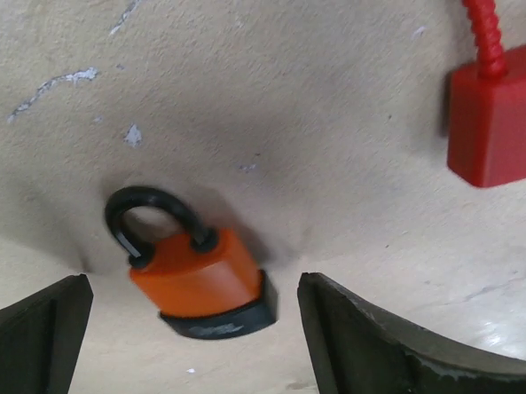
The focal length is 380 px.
fingertip-to-padlock at (195, 272) distance: 20 mm
